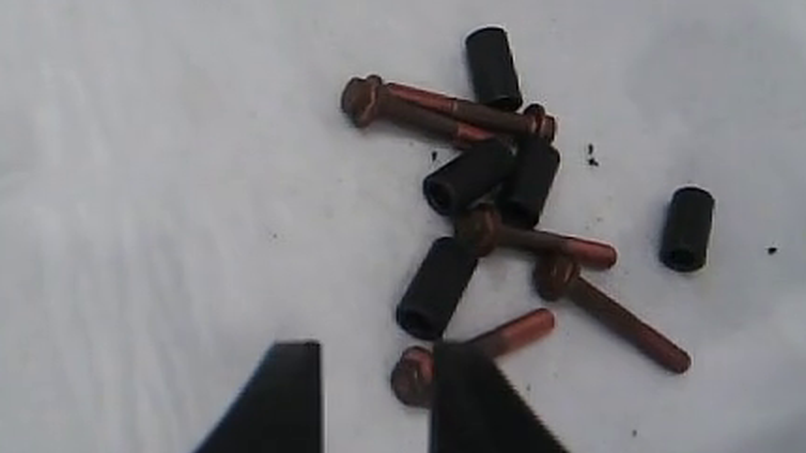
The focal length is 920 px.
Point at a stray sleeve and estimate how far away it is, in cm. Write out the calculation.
Pixel: (686, 228)
Endpoints: (679, 271), (694, 186)
Span in the image = sqrt((694 - 679)**2 + (271 - 186)**2) = 86 px
Real span ~ 3.8 cm
Depth = focal length * real span / span in the image = 920 * 3.8 / 86 = 40.7 cm
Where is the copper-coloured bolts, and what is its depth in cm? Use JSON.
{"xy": [538, 241], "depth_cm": 35.0}
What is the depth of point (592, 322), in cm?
35.7
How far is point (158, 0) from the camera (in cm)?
32.7
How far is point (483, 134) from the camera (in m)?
0.363
